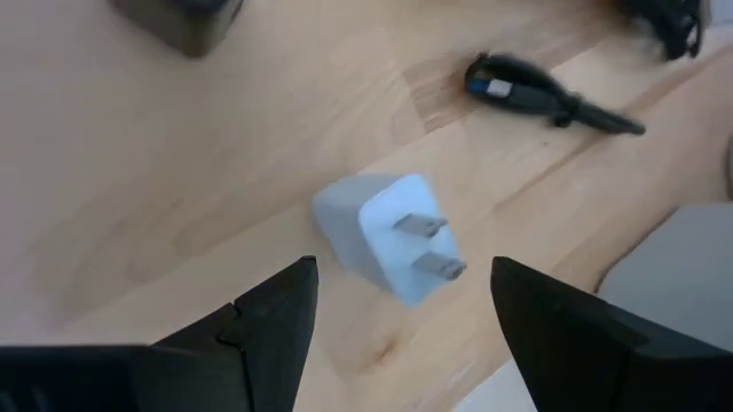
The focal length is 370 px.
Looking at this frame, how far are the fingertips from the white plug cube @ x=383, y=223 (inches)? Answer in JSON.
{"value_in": 0.8}

